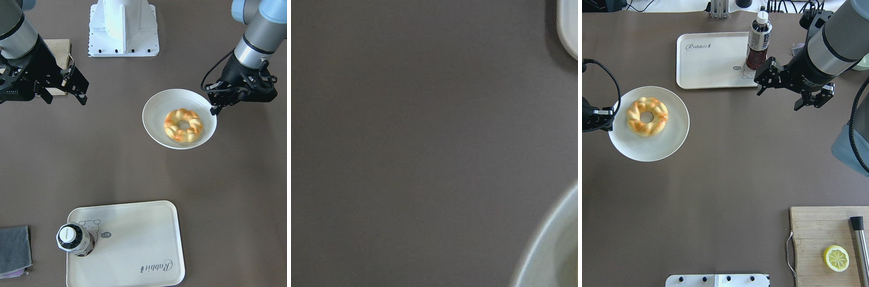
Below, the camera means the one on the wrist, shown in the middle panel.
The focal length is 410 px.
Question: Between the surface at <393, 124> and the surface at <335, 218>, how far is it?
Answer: The direct distance between the surface at <335, 218> and the surface at <393, 124> works out to 82mm.

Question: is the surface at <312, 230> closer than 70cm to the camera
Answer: Yes.

